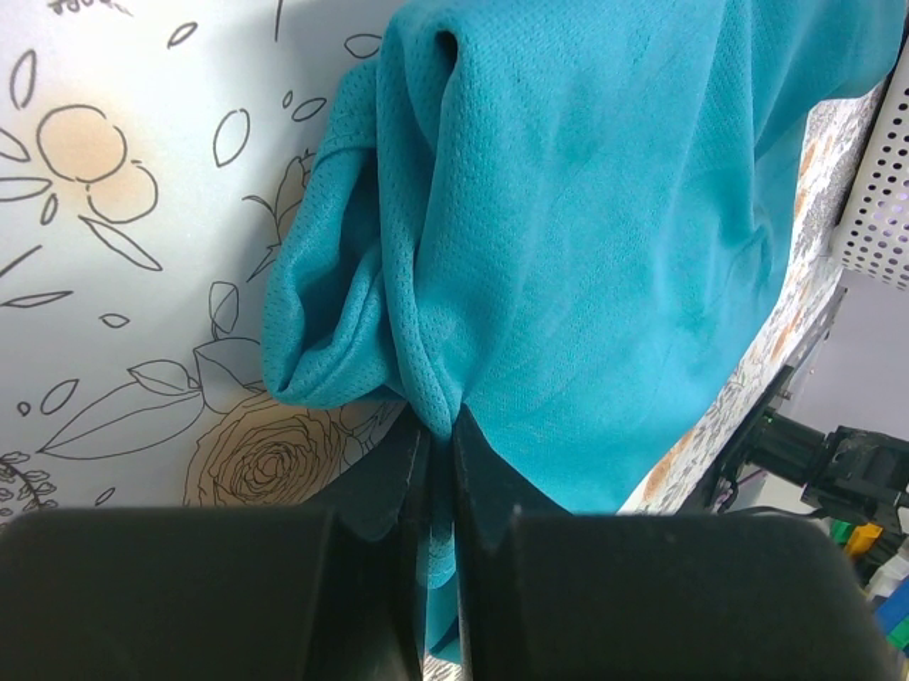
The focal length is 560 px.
<question>Would the gripper still be short of the teal cloth near (541, 233) after advancing 0.04 meters in the direction it points?</question>
<answer>no</answer>
<question>How far should you strafe to line up with the teal cloth near (541, 233) in m?</question>
<answer>right by 0.024 meters</answer>
